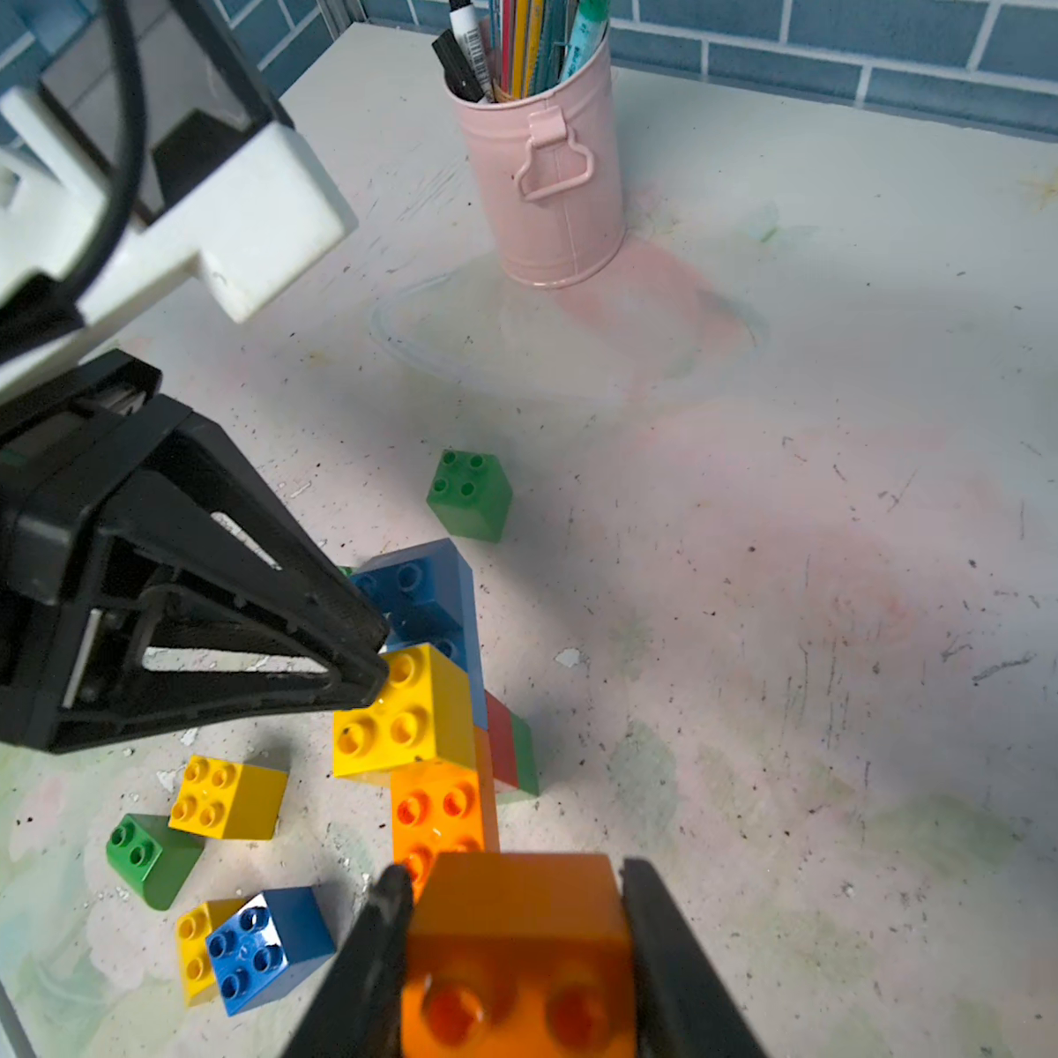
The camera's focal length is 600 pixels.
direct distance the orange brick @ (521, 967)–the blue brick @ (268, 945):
9.0in
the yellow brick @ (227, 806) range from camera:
11.1in
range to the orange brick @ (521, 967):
2.9in
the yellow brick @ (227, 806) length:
1.9in
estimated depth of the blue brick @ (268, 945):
9.8in
